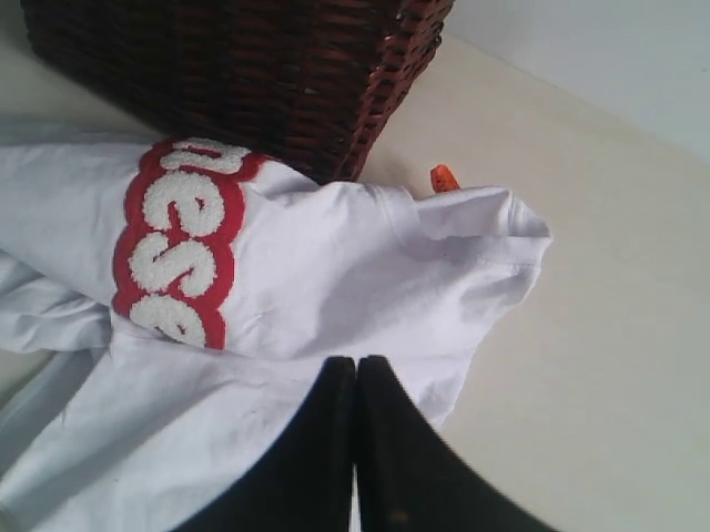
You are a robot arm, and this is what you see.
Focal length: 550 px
How far off is the point at (36, 360) from whoever took this picture? (Unit: cm)
Roughly 31.3 cm.
camera to the point at (369, 394) distance pls
(Unit: cm)
Roughly 9.7 cm.
Determine whether the point at (352, 399) is positioned farther from the camera than the point at (121, 504). Return a boolean.
False
Please report the distance between the lens and the point at (446, 36). (Unit: cm)
Roughly 55.5 cm.
What's the as-the-crow-flies distance from the point at (352, 399) to the point at (369, 394)? (Unit: cm)
Roughly 0.3 cm.
